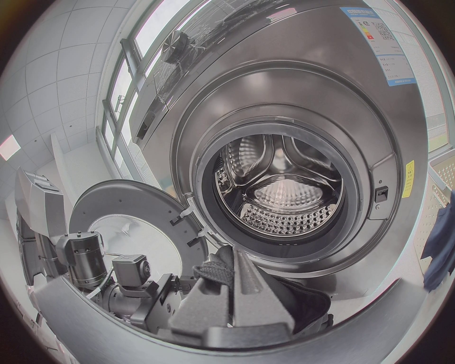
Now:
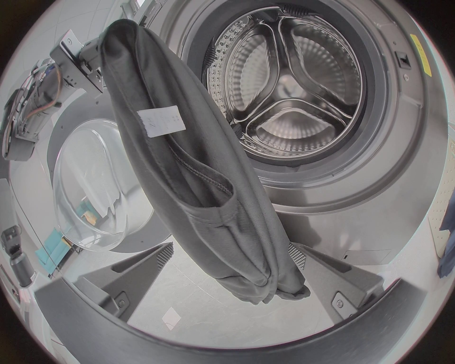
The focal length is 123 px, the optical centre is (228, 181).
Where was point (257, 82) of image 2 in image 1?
[255, 156]
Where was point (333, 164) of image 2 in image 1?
[310, 256]
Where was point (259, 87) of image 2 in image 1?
[256, 160]
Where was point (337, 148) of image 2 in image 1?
[317, 237]
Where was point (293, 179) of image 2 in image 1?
[285, 261]
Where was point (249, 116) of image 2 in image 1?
[248, 182]
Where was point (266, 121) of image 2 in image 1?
[263, 186]
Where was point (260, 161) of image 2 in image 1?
[261, 239]
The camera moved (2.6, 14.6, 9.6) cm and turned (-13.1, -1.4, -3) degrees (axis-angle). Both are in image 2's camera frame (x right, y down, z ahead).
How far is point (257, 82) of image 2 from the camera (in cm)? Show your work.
Same point in image 1: (255, 156)
Lens distortion: too large to triangulate
Estimated depth ≈ 36.3 cm
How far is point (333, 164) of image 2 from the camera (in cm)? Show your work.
Same point in image 1: (310, 256)
Lens distortion: too large to triangulate
Estimated depth ≈ 14.3 cm
